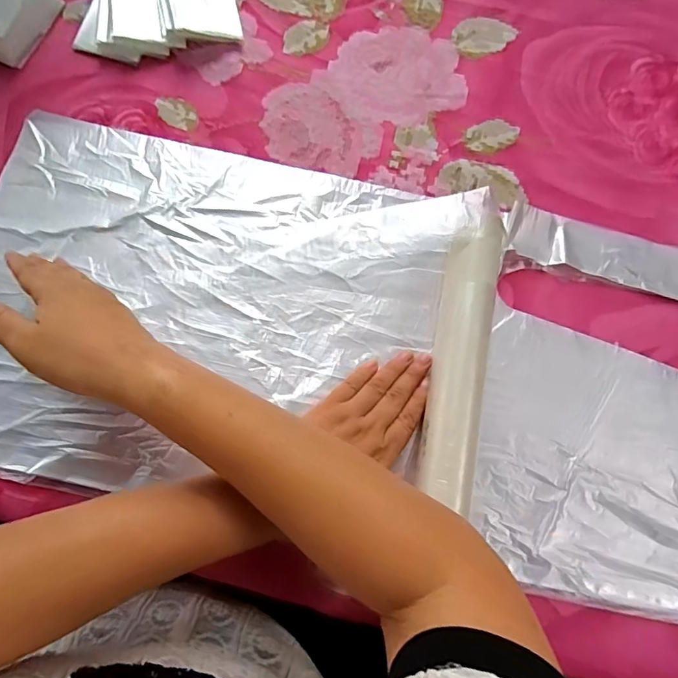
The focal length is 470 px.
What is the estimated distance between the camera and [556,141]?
0.45 meters

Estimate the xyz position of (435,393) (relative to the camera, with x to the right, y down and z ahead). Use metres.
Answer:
(0.069, 0.041, 0.348)

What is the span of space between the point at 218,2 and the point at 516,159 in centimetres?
30.7

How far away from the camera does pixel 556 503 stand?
357 mm

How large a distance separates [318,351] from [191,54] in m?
0.30

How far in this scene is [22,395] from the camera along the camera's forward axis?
1.098ft

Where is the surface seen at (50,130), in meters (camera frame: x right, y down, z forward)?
(-0.248, -0.178, 0.394)

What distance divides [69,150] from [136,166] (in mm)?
58

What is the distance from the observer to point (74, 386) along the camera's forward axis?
0.841 feet

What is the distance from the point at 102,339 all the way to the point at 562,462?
1.103 ft

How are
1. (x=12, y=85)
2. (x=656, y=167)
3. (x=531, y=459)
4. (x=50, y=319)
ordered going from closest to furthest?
(x=50, y=319) → (x=531, y=459) → (x=12, y=85) → (x=656, y=167)

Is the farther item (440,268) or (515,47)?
(515,47)

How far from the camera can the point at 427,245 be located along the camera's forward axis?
38.3 centimetres

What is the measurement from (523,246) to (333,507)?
0.943ft

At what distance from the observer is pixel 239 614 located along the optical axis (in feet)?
1.06

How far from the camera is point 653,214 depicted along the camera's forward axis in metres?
0.44

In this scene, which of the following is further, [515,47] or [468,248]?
[515,47]

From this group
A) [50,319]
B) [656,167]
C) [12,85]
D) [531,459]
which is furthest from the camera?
[656,167]

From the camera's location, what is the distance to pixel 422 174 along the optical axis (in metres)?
0.43

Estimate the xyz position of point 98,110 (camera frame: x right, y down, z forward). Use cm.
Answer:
(-21.2, -19.9, 40.6)

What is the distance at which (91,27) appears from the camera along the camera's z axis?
0.41 meters

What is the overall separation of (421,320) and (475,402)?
0.08 metres
